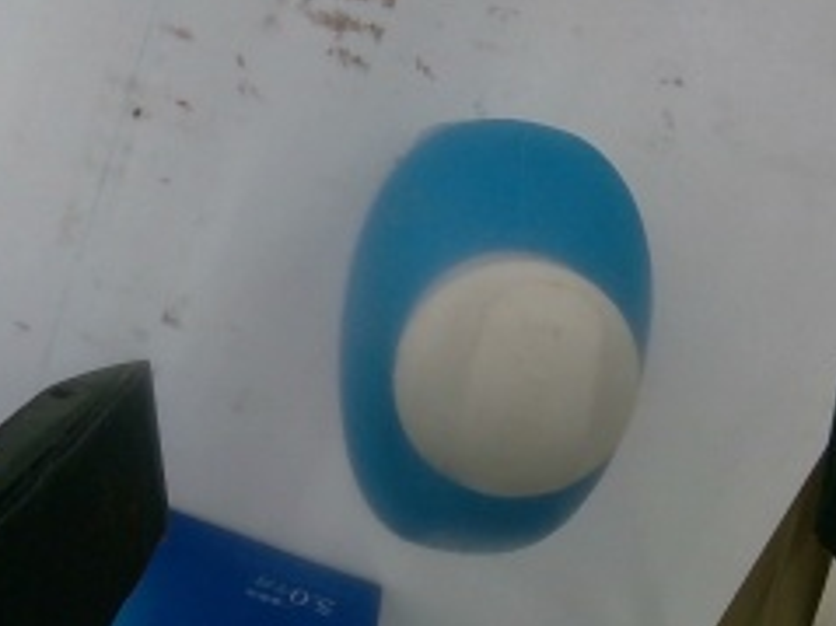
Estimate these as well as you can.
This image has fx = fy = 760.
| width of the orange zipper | orange zipper not found |
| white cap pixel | (512, 379) |
